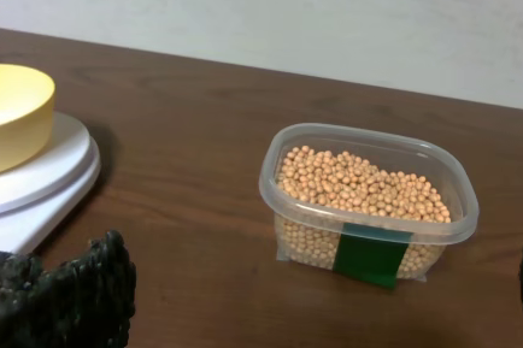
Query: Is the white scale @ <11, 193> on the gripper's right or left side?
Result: Confirmed: left.
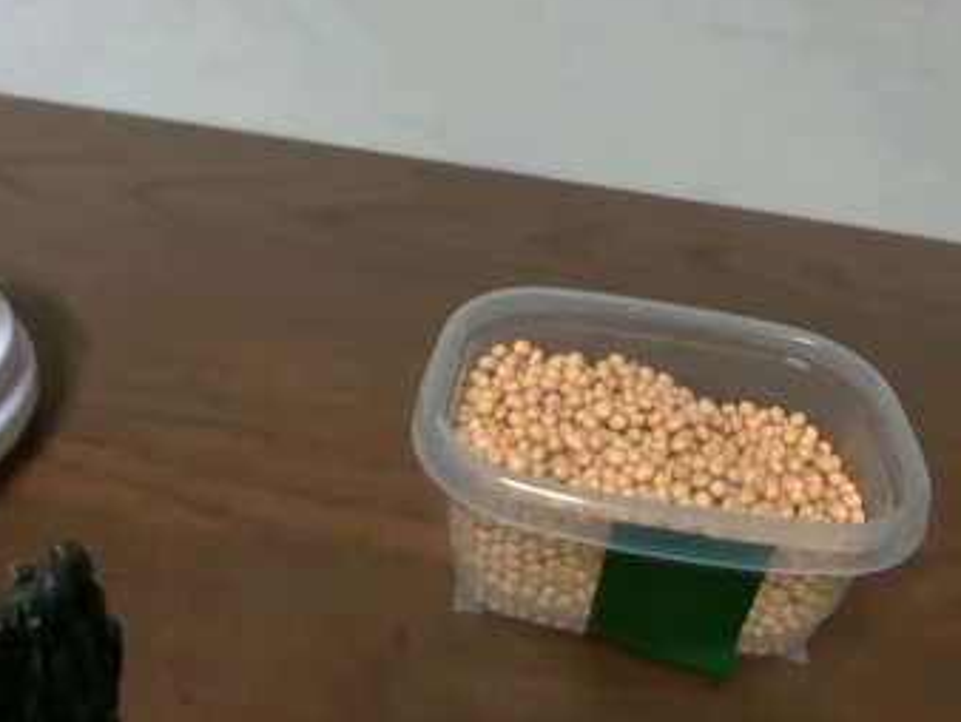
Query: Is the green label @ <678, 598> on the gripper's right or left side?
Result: Confirmed: right.
